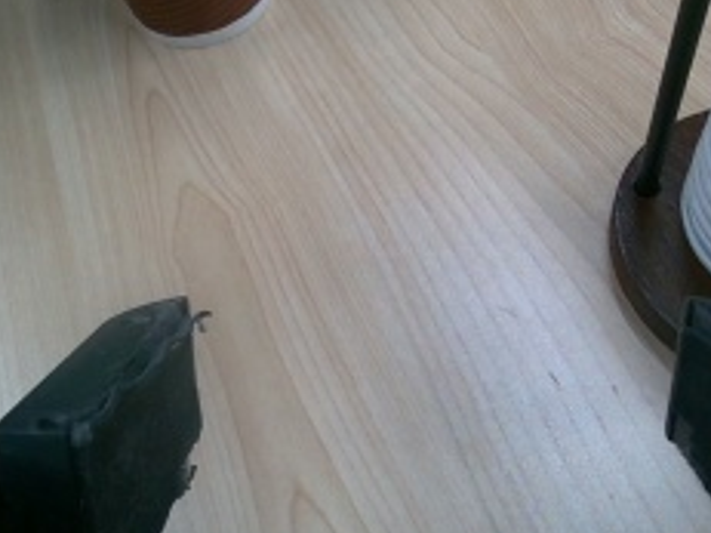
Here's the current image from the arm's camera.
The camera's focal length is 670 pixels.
Q1. Who's closer to the camera, the point at (321,149) or the point at (358,460)?
1: the point at (358,460)
2: the point at (321,149)
A1. 1

Q2. Who's closer to the camera, the point at (23,41) or the point at (497,195)?
1: the point at (497,195)
2: the point at (23,41)
A2. 1

Q3. Who's closer to the camera, the point at (247,321) or the point at (176,195)?
1: the point at (247,321)
2: the point at (176,195)
A3. 1

Q4. Find the distance between the point at (654,355) and the camera.
1: 27.3 cm
2: 39.2 cm
3: 19.1 cm
4: 56.3 cm
A4. 3

Q5. How distant is the point at (358,460) from the point at (497,195)?
1: 15.8 cm
2: 10.3 cm
A5. 2

